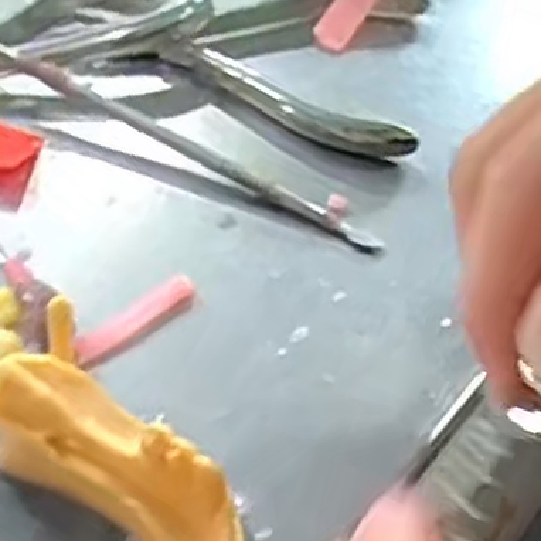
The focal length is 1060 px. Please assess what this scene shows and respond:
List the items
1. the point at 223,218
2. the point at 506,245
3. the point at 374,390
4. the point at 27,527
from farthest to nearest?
the point at 223,218
the point at 374,390
the point at 27,527
the point at 506,245

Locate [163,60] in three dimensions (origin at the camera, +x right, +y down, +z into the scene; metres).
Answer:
(-0.036, -0.070, 0.352)

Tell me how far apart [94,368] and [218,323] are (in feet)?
0.113

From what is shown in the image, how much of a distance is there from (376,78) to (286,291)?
0.346 feet

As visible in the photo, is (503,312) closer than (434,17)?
Yes

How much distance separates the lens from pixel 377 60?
1.191ft

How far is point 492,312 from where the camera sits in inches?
7.07

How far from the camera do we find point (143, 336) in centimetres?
26.7

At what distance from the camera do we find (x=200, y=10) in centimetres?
35.7

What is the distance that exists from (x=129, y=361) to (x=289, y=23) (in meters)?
0.163

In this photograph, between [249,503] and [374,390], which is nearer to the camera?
[249,503]

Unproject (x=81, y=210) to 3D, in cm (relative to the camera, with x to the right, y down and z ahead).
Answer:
(-5.4, -1.7, 30.0)

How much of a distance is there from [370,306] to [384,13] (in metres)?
0.143

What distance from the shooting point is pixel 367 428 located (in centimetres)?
25.5

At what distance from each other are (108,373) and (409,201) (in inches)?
4.19

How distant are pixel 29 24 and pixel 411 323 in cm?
17.6

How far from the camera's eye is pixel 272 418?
255 mm

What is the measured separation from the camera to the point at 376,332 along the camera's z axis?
27.4 cm

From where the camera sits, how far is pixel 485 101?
1.146ft

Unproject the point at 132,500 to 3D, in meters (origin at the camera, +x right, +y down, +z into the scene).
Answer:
(-0.027, 0.045, 0.208)

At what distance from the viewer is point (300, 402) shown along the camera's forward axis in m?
0.258

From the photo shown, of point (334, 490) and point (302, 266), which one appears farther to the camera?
point (302, 266)

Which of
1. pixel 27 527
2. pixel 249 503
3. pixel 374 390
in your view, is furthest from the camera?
pixel 374 390
